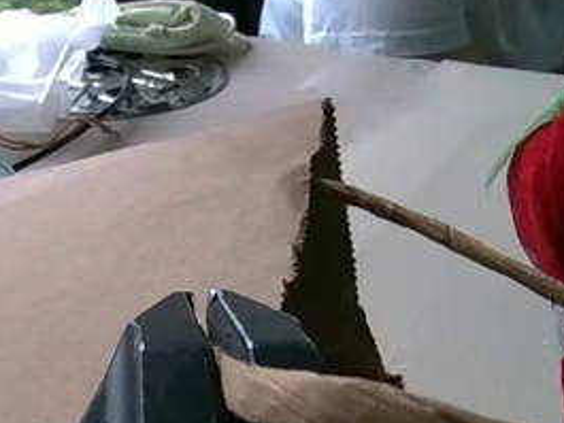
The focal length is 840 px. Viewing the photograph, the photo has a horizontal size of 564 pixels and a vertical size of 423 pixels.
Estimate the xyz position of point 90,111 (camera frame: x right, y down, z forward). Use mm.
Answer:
(-143, -75, 621)

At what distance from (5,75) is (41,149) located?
0.066 m

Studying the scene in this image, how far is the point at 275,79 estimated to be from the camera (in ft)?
2.413

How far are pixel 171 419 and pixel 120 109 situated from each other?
596 millimetres

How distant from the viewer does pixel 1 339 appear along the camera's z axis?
0.516 feet

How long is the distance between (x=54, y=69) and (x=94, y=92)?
6.4 centimetres

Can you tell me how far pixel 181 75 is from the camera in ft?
2.395

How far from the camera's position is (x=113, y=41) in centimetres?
76.4

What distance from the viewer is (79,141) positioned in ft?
1.938

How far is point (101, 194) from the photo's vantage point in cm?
20.5

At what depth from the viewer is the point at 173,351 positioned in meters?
0.072

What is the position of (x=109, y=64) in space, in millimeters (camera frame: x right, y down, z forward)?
(-151, -129, 730)

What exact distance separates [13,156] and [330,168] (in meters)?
0.451

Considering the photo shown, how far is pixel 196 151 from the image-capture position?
0.645ft

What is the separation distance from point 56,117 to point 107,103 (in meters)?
0.067

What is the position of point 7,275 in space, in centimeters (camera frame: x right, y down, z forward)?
(-6.2, 1.4, 18.4)

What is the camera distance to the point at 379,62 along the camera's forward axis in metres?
0.802
